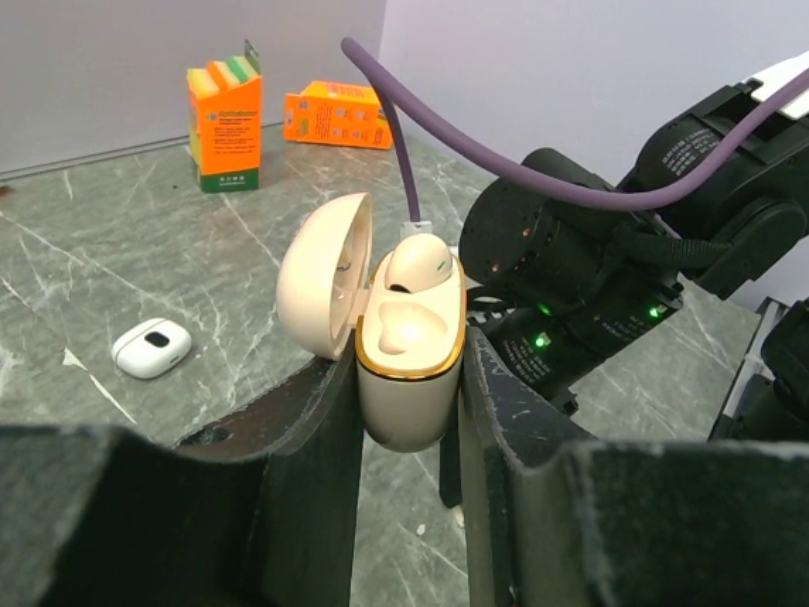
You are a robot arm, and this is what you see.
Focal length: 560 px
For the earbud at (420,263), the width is 1.5cm.
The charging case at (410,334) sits 11.7cm from the camera.
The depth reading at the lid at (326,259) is 10.9cm.
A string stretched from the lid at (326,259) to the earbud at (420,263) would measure 2.8cm.
